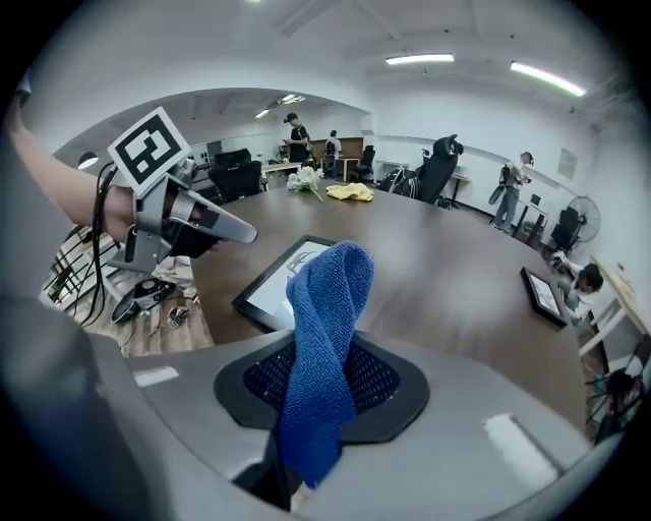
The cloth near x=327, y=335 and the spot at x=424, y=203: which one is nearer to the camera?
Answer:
Closer: the cloth near x=327, y=335
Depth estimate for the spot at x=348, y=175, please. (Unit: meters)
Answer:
Its depth is about 4.686 m.
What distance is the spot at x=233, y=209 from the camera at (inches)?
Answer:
Looks like 21.2 in.
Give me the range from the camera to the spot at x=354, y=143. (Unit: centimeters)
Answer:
It's about 414.8 cm away.
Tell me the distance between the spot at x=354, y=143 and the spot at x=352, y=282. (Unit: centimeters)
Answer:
Estimated: 541.6 cm.
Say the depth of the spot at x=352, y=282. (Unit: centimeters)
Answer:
It's roughly 10.3 cm from the lens.
